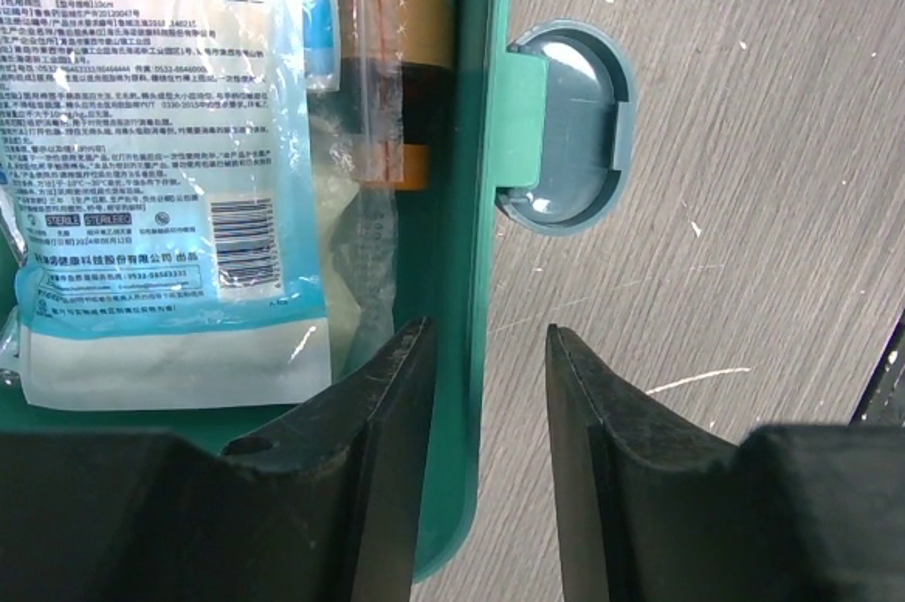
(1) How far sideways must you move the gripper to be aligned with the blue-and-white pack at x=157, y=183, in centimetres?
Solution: left: 8.3 cm
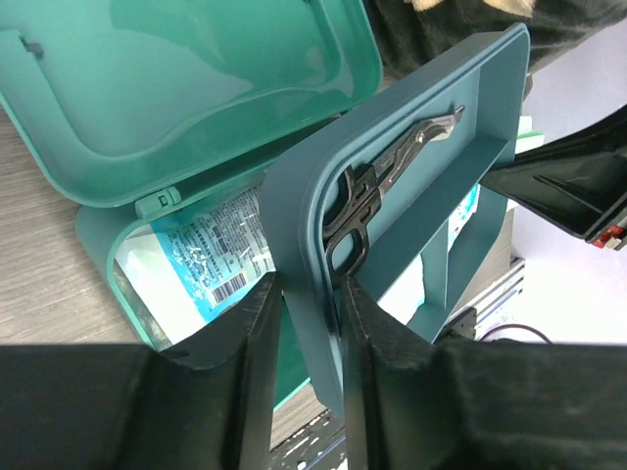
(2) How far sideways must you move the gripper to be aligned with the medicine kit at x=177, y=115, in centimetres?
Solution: left: 7.2 cm
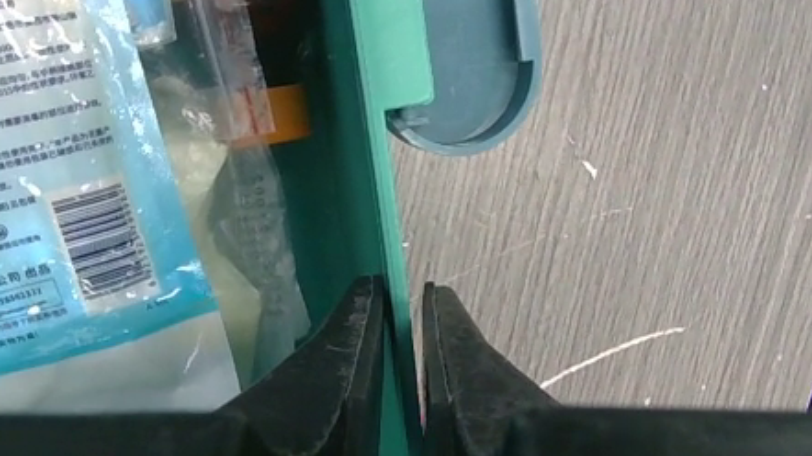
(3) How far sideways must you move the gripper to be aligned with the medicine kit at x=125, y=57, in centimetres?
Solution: left: 6.0 cm
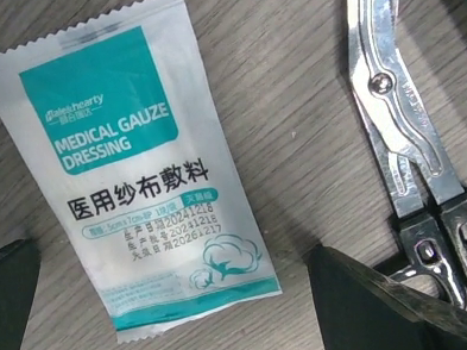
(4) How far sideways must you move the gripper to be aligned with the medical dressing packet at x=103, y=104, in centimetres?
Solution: left: 1.9 cm
